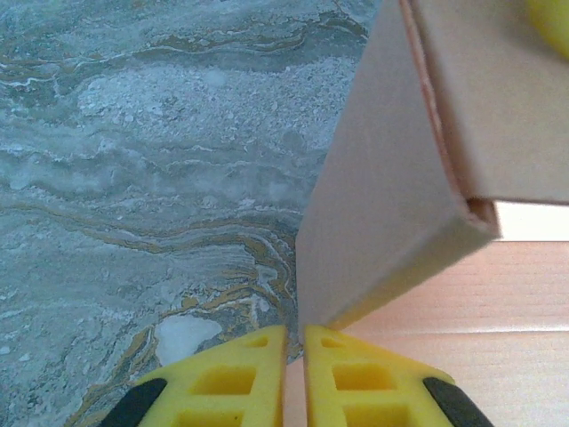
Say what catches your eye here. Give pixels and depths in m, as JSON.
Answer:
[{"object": "box", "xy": [381, 205], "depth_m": 0.060}]

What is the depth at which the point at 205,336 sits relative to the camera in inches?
4.64

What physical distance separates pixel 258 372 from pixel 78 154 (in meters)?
0.128

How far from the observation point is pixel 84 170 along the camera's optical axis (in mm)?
143

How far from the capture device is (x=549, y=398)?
122mm

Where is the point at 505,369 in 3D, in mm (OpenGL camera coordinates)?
(78, -56, -124)

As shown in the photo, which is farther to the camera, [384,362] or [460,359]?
[460,359]

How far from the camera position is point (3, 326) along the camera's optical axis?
0.365 ft

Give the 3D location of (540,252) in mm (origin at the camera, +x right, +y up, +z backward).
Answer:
(110, -17, -151)

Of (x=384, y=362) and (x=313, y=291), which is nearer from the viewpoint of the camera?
(x=384, y=362)

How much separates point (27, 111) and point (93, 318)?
10.2cm

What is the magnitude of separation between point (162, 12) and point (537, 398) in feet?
0.830

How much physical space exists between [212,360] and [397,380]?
3.6cm

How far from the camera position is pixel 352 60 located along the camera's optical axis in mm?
199

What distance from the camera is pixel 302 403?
0.112 m

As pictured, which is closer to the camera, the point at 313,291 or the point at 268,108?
the point at 313,291

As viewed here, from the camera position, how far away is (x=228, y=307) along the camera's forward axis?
123mm

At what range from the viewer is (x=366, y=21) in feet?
0.720
